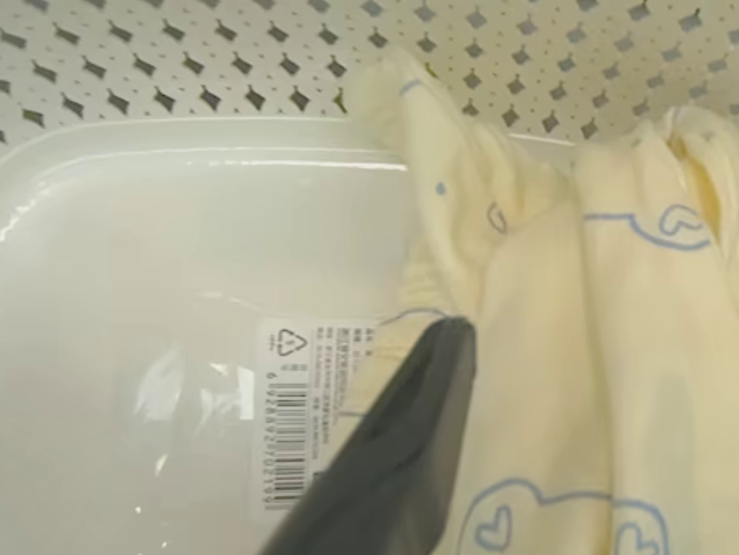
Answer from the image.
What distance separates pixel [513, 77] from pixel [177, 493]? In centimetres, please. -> Just about 13.5 cm.
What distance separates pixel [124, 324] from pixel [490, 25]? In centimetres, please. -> Just about 12.7 cm.
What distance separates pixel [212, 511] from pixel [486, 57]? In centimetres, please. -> Just about 13.5 cm.
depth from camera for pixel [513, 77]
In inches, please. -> I'd say 5.9 in.
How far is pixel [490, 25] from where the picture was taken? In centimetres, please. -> I'd say 13.7 cm.
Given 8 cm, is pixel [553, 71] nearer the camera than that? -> Nope
